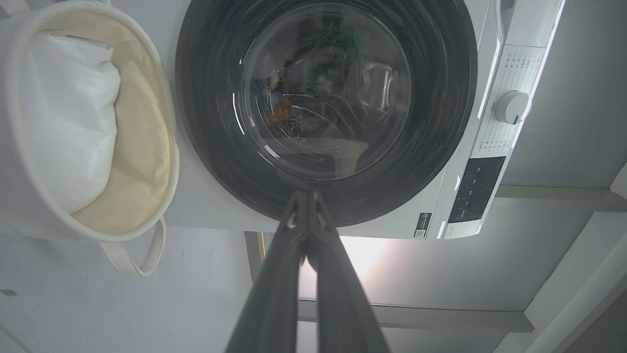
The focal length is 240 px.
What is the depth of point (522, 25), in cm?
31.9
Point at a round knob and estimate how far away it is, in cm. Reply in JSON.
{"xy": [512, 107], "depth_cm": 35.6}
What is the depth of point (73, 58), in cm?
34.5
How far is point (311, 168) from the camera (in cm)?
48.3
